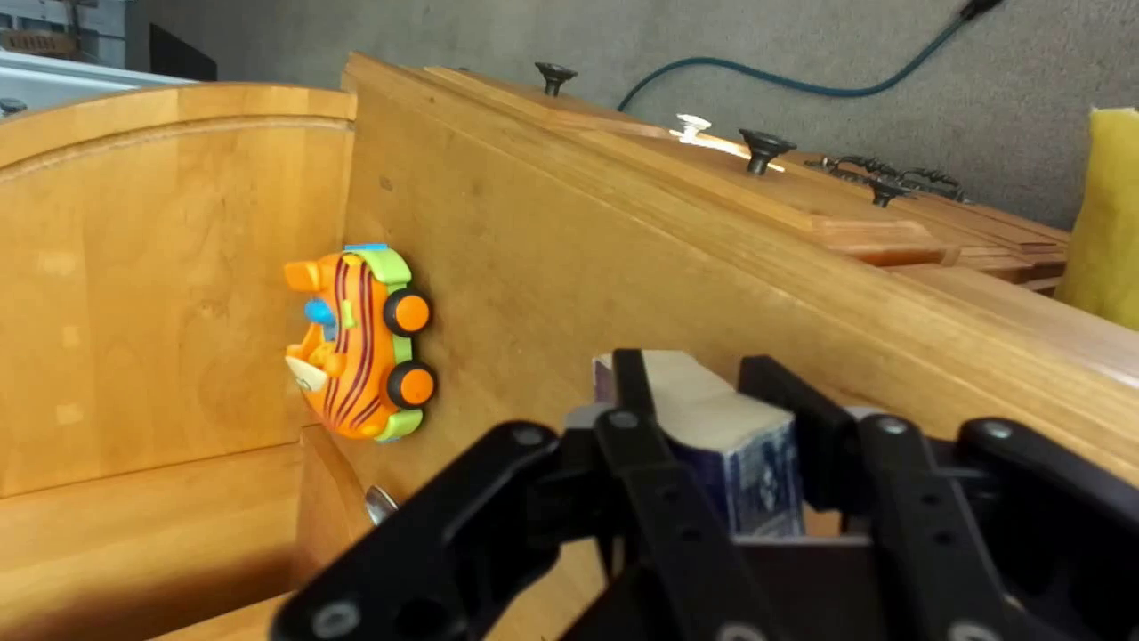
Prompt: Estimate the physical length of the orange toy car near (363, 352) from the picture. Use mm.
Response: 116 millimetres.

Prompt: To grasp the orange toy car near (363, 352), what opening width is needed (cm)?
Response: I'd say 8.2 centimetres.

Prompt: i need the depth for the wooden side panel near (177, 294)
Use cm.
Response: It's roughly 43.1 centimetres from the lens.

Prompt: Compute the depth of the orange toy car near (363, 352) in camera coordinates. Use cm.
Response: It's 37.6 centimetres away.

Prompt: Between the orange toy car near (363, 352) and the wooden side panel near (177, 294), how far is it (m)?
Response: It's about 0.154 metres.

